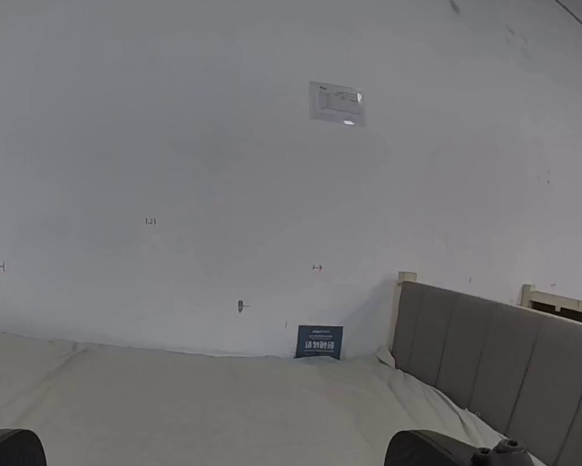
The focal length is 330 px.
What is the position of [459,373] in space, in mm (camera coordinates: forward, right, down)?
(757, 464, 343)

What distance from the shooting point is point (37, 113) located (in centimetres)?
99.2

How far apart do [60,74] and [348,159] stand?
1198 mm

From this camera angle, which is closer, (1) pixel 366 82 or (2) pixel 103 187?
(2) pixel 103 187

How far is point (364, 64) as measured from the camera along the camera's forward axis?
129.1cm

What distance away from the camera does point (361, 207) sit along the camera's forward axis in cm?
125.4

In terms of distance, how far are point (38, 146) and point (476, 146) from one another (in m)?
1.879

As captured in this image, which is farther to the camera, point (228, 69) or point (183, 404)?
point (228, 69)

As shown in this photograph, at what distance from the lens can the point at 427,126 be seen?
134.3 cm

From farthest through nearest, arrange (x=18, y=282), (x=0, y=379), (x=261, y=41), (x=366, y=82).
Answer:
(x=366, y=82)
(x=261, y=41)
(x=18, y=282)
(x=0, y=379)

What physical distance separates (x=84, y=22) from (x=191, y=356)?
1444 millimetres

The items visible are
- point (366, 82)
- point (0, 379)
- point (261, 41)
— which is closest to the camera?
point (0, 379)

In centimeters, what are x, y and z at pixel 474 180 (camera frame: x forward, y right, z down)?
(139.0, 85.2, -26.0)

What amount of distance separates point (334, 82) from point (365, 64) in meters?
0.183

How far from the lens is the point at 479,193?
54.82 inches

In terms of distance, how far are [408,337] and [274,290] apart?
19.72 inches

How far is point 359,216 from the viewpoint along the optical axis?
1251mm

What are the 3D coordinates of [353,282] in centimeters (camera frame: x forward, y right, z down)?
(123.4, 24.0, 18.2)

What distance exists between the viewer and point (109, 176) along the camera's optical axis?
105.4 centimetres

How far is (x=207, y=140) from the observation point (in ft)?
3.733

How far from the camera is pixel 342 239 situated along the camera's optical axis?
1.231 metres

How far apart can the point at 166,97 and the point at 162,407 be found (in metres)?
1.047

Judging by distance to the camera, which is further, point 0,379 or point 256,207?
point 256,207
